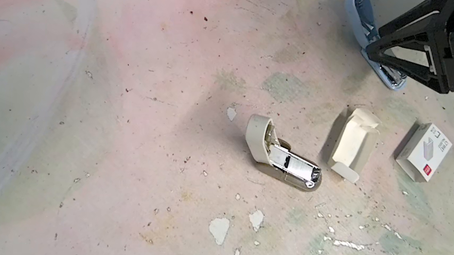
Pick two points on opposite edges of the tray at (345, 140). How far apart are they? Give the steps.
Physical span ≈ 7.4 cm
Edge pixels: (340, 175), (369, 112)
Span in pixels = √((369 − 340)² + (175 − 112)²) = 69 px
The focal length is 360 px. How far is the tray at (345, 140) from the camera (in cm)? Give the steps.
Distance = focal length × physical span ÷ span in pixels = 360 × 7.4 ÷ 69 = 38.6 cm
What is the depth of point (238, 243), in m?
0.314
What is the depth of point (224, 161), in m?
0.332
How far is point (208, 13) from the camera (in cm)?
37.2
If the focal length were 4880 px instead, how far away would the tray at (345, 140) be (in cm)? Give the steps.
Distance = focal length × physical span ÷ span in pixels = 4880 × 7.4 ÷ 69 = 523.4 cm
